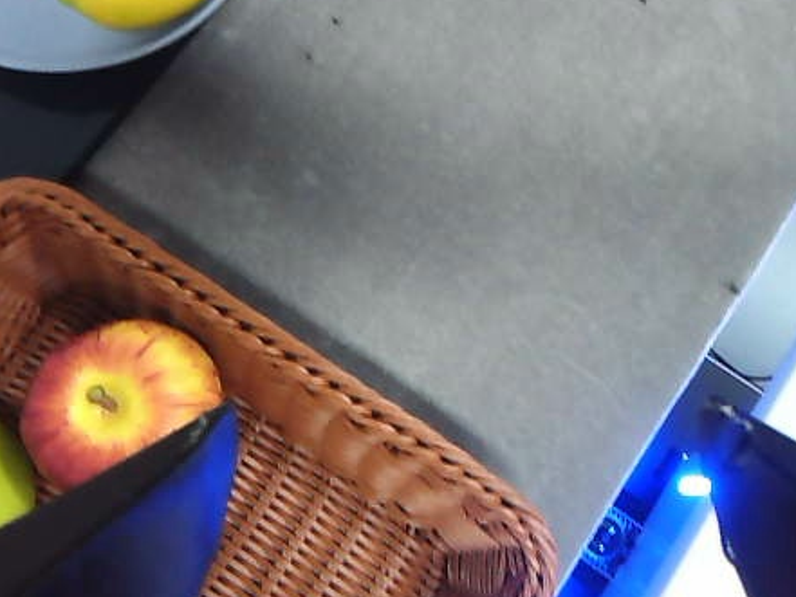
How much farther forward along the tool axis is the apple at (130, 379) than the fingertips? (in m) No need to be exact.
0.17 m.
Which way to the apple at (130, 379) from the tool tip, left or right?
Left.
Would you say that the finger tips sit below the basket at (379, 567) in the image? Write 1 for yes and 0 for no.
0.
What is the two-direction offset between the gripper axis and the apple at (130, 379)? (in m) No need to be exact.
Left 0.13 m, then down 0.08 m.
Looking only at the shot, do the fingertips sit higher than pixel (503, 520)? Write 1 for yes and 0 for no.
1.
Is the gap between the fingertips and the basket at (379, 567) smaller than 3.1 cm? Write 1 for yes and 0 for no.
0
